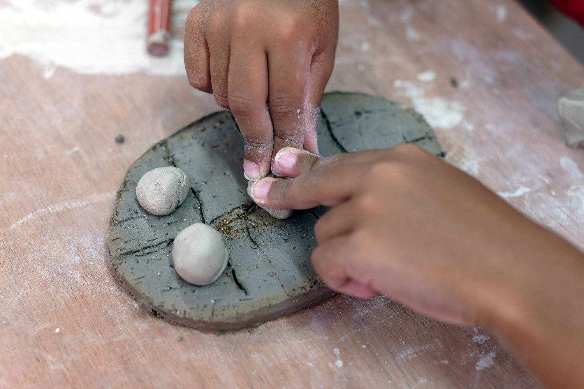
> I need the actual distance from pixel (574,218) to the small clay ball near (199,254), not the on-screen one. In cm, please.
About 21.8 centimeters.
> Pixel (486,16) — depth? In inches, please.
About 17.8 inches.
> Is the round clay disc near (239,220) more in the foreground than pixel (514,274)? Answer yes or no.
No.
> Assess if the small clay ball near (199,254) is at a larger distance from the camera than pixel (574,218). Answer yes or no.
No.
